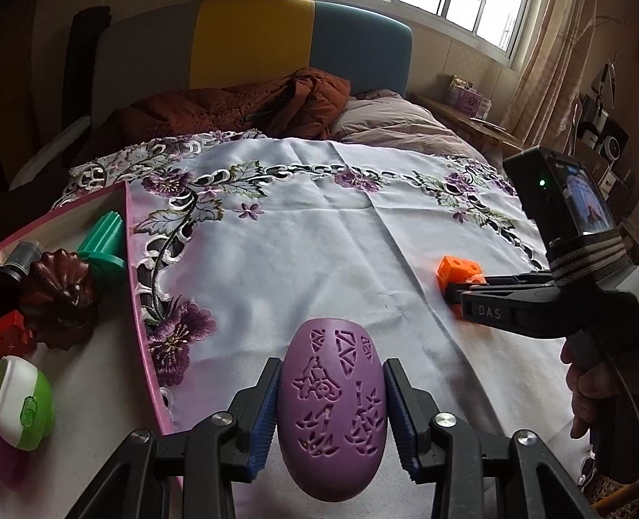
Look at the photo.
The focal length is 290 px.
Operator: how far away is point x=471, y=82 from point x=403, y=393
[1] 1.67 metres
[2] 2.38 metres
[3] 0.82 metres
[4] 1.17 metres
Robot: [1]
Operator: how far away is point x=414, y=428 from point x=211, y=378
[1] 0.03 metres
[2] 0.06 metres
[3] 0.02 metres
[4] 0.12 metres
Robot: [4]
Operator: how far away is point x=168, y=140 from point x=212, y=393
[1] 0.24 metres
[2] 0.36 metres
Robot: [2]
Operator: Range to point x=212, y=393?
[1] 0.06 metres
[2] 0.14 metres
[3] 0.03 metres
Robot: [2]
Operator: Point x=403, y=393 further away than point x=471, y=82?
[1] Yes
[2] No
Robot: [2]
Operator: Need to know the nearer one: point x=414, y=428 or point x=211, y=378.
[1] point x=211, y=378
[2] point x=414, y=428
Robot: [2]
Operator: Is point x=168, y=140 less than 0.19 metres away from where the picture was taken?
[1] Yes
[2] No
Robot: [2]
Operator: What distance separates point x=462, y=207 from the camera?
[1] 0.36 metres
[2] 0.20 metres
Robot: [1]
